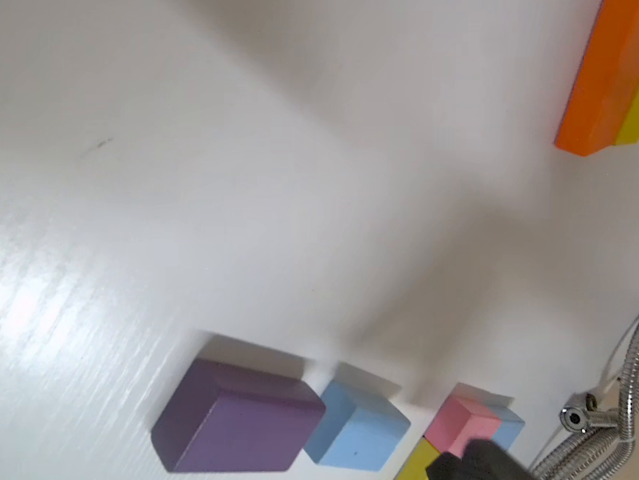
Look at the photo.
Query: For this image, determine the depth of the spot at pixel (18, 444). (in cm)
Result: Depth: 11.8 centimetres.
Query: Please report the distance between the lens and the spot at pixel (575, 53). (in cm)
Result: Maybe 22.7 centimetres.
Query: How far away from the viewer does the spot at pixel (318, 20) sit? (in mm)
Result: Around 122 millimetres.
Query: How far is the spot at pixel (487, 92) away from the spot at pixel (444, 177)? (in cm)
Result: That's roughly 3.3 centimetres.
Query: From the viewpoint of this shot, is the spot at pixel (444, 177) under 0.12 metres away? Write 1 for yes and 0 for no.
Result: 0
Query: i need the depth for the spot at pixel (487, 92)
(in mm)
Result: Estimated at 191 millimetres.
